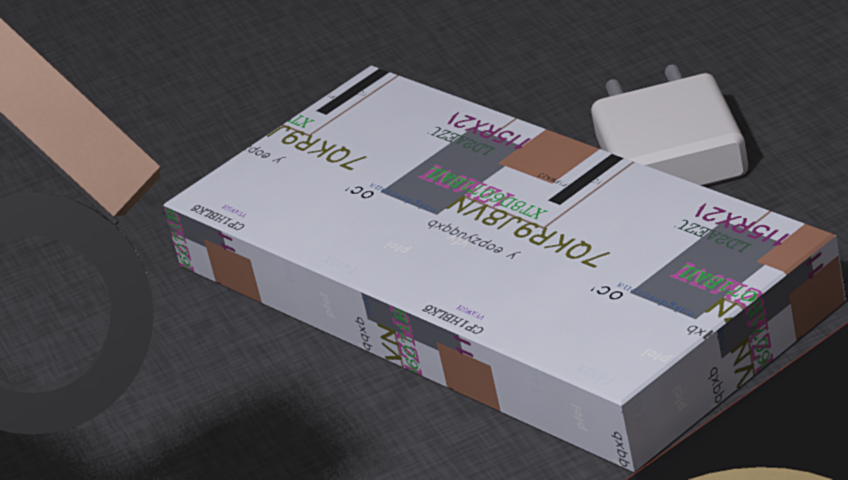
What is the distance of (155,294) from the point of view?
93.6cm

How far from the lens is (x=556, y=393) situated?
828 mm

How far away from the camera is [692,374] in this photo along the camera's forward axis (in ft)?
2.710

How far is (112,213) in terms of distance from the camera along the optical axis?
2.100ft

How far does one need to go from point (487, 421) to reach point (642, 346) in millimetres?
53

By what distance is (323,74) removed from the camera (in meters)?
1.026

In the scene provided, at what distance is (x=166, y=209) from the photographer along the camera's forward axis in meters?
0.933

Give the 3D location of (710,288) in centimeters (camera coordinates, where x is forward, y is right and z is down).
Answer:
(84.3, 7.7, 1.3)

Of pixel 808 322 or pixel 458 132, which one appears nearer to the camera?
pixel 808 322

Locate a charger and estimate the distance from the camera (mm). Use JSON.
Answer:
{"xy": [673, 128], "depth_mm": 928}

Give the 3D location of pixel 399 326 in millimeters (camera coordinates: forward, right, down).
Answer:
(869, -7, 24)

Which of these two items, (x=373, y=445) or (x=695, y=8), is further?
(x=695, y=8)

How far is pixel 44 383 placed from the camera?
908mm

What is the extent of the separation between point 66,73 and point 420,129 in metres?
0.172

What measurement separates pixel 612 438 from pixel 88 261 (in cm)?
21.1

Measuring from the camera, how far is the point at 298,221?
91.0cm

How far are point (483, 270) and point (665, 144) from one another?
83 mm

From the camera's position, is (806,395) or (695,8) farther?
(695,8)
